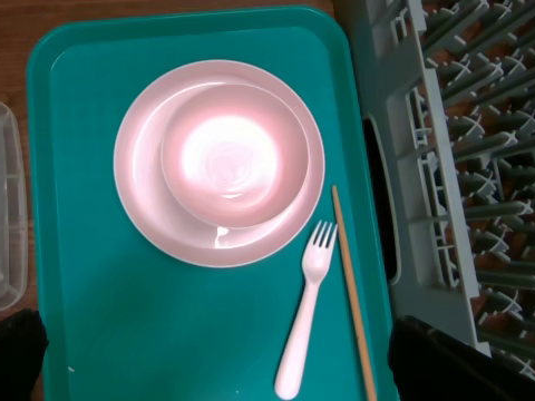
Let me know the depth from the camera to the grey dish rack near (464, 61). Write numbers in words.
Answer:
thirty-two centimetres
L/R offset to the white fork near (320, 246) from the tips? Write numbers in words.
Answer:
nine centimetres right
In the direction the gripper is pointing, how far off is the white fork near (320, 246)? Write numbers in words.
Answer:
twenty-one centimetres
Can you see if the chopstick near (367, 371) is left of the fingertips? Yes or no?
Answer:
no
